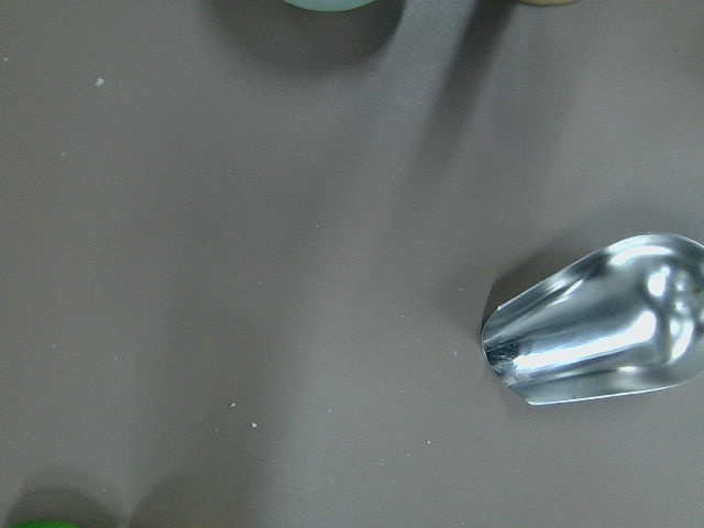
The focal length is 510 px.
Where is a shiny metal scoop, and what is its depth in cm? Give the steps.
Position in the image: (609, 327)
Edges: (587, 256), (606, 396)
Size in the image = √((606 - 587)² + (396 - 256)²) = 141 px
True size ≈ 9.2 cm
Distance from the camera = focal length × true size / size in the image = 510 × 9.2 / 141 = 33.3 cm
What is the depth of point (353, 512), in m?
0.34
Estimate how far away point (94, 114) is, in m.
0.33
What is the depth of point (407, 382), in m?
0.34
